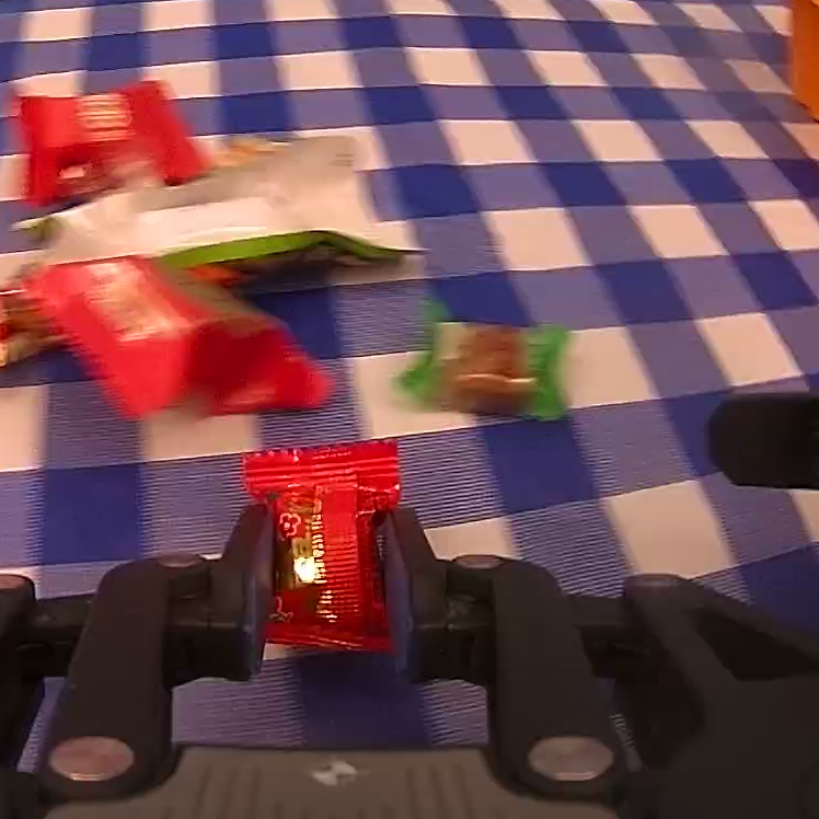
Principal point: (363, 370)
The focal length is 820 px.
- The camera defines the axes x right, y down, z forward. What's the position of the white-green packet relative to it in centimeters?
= (-3.0, -2.9, 22.3)
